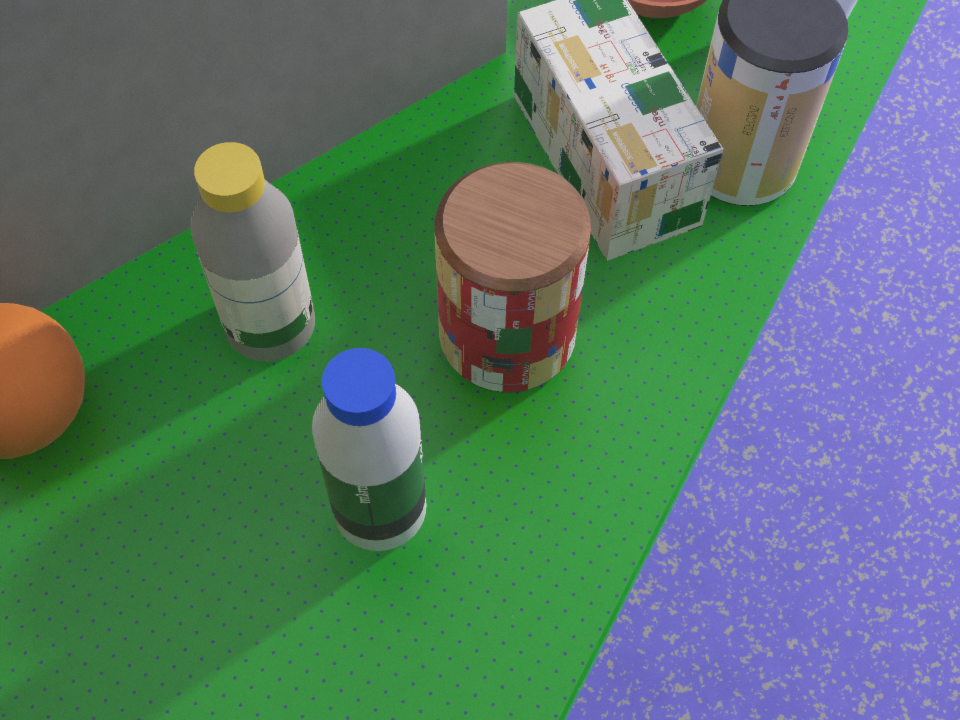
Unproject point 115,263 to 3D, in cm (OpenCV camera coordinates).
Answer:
(-20.3, -5.4, 71.2)

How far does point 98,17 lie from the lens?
57.5cm

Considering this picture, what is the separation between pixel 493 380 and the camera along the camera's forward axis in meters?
0.665

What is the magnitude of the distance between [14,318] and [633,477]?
0.318 m

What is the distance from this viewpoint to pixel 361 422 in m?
0.528

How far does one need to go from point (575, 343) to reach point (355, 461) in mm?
188

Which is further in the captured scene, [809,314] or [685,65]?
[809,314]

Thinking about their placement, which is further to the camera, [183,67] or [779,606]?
[779,606]

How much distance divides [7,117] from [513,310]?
9.79 inches

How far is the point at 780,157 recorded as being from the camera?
69.7 cm

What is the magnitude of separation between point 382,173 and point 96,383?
203 mm

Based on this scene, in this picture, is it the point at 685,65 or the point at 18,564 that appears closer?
the point at 18,564

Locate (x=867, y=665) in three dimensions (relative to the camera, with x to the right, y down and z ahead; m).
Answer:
(0.433, 0.342, 1.429)

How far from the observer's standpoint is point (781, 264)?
0.720 metres

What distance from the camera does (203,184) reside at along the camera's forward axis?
22.64 inches

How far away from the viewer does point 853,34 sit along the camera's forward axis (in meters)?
0.803

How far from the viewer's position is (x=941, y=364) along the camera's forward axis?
1613 millimetres
